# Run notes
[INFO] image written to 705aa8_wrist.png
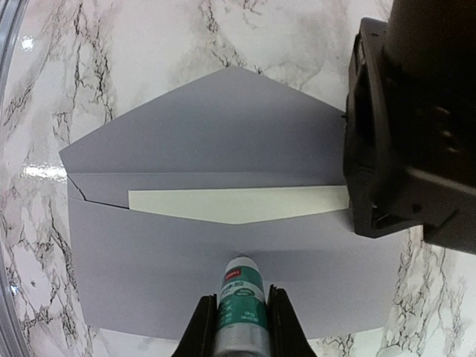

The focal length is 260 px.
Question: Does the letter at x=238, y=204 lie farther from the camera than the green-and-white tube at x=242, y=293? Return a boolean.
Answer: True

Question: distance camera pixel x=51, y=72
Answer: 5.7 inches.

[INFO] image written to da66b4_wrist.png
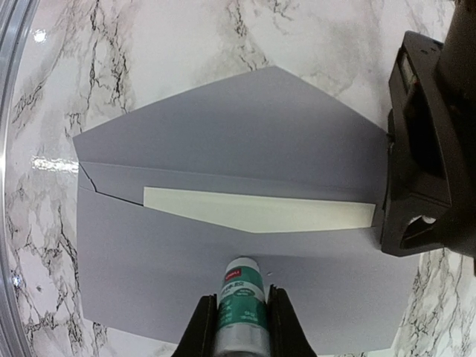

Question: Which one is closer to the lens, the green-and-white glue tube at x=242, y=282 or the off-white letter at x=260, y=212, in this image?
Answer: The green-and-white glue tube.

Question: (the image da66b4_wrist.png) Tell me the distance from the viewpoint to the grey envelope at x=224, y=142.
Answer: 5.2 inches.

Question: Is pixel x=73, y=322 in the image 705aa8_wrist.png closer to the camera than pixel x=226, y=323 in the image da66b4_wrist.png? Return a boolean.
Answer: False

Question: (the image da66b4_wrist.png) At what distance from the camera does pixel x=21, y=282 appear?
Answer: 5.8 inches.

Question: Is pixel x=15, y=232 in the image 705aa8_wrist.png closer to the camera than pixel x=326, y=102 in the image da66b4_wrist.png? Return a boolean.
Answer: False

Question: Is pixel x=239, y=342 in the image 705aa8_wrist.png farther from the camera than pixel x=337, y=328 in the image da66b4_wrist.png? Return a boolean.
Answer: False

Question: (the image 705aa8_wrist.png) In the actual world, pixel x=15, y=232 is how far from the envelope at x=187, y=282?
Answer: 5.7 inches.

